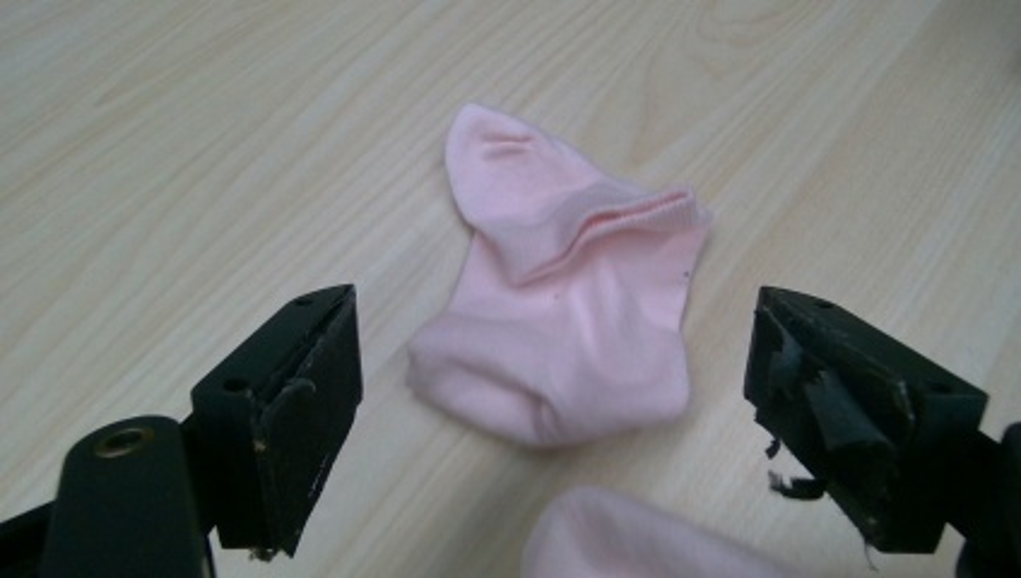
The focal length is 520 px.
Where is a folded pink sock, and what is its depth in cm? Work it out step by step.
Location: (567, 316)
Opposite edges: (462, 268), (683, 308)
Apparent span = sqrt((683 - 462)^2 + (308 - 268)^2) = 225 px
Physical span ≈ 7.7 cm
Depth = focal length * physical span / apparent span = 520 * 7.7 / 225 = 17.8 cm
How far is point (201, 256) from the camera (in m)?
0.189
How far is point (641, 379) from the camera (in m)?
0.156
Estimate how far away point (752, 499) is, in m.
0.154
